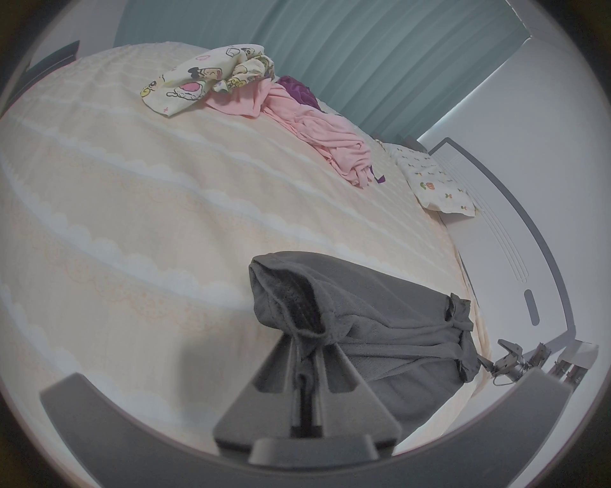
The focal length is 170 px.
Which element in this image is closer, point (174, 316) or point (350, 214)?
point (174, 316)

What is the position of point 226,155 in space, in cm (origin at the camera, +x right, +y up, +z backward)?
(-8.8, 10.0, -16.2)

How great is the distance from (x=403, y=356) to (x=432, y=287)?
0.770 feet

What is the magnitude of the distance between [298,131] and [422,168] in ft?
2.934

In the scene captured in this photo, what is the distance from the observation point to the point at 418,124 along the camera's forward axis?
3.656ft

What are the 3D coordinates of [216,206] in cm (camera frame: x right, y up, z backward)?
(-7.4, 3.2, -12.7)

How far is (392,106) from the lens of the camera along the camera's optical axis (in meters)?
1.040

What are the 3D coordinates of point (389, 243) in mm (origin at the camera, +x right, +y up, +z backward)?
(146, 1, -268)

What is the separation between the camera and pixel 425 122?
3.518 ft

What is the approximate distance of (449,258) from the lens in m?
0.557

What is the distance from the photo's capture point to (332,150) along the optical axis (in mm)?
295

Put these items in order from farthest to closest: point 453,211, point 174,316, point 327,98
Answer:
point 327,98
point 453,211
point 174,316

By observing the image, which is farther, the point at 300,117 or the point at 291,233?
the point at 300,117

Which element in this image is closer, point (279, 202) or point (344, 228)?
point (279, 202)

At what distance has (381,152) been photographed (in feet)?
2.697

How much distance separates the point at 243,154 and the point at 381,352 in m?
0.263

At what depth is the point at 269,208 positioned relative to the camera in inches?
6.21

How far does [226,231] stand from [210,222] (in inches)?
0.59

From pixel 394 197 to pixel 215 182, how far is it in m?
0.476

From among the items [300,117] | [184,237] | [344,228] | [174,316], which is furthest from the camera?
[300,117]

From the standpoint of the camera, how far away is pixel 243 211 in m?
0.140

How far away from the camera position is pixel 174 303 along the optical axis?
0.082 m

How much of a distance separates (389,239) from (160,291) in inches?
12.40
